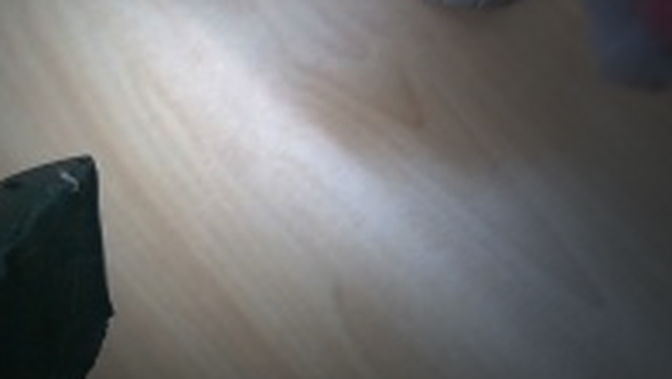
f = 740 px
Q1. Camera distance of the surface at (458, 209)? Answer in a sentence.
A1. The estimated depth of the surface at (458, 209) from the camera is 8.4 in.

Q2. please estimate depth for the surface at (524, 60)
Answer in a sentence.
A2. The surface at (524, 60) lies at roughly 8.7 in from the camera.

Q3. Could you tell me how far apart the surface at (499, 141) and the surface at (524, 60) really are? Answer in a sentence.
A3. The distance separating the surface at (499, 141) and the surface at (524, 60) is roughly 1.1 in.

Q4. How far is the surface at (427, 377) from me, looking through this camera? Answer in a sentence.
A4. The camera sees the surface at (427, 377) at a depth of 8.1 in.

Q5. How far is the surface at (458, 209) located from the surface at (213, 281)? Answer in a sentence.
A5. In the real scene, the surface at (458, 209) and the surface at (213, 281) are separated by 2.8 in, point to point.

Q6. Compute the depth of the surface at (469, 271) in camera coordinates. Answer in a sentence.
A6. The surface at (469, 271) sits 8.3 in from the camera.

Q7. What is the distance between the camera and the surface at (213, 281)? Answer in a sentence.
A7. The surface at (213, 281) is at a depth of 8.0 in.

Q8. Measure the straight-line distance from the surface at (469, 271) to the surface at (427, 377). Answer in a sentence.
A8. The Euclidean distance from the surface at (469, 271) to the surface at (427, 377) measures 1.2 in.

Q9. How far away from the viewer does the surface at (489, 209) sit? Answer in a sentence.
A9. Relative to the camera, the surface at (489, 209) sits at a depth of 8.4 in.

